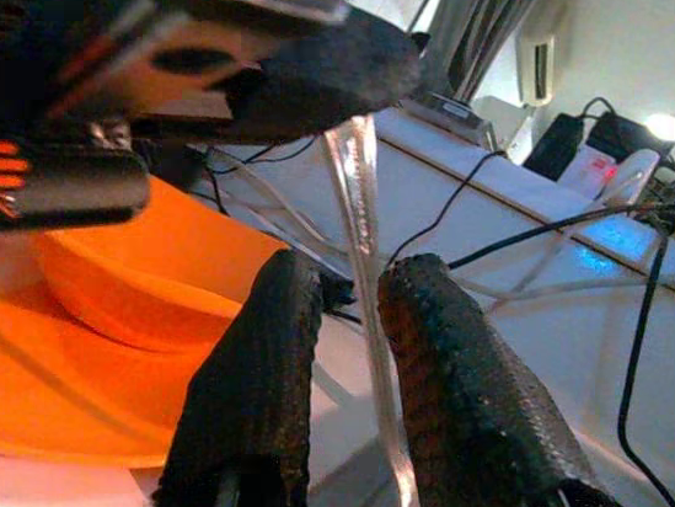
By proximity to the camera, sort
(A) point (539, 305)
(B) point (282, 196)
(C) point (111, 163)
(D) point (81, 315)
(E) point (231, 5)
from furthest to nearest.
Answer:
1. (B) point (282, 196)
2. (A) point (539, 305)
3. (D) point (81, 315)
4. (C) point (111, 163)
5. (E) point (231, 5)

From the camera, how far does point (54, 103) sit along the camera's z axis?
0.062 metres

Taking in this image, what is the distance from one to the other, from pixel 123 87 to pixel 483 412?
0.061 meters

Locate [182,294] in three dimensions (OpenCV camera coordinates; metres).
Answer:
(-0.068, 0.018, 0.214)

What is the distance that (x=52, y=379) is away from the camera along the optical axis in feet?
0.673

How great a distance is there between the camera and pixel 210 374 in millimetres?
69

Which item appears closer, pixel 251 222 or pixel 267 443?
pixel 267 443

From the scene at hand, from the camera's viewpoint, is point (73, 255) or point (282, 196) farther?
point (282, 196)

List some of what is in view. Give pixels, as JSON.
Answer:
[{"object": "thin utensil", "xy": [357, 207]}]

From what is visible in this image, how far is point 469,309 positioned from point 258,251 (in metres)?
0.289

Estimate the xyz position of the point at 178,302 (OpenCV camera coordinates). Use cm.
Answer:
(-7.0, 2.2, 21.7)

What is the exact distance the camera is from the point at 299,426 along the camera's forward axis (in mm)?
65

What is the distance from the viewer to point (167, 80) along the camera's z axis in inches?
2.43

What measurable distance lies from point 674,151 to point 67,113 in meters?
0.608

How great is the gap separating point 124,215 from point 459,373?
0.054 meters

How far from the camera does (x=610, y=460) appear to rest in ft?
1.534

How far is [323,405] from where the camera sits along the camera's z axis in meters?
0.331

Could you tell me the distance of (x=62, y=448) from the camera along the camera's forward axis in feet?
0.533
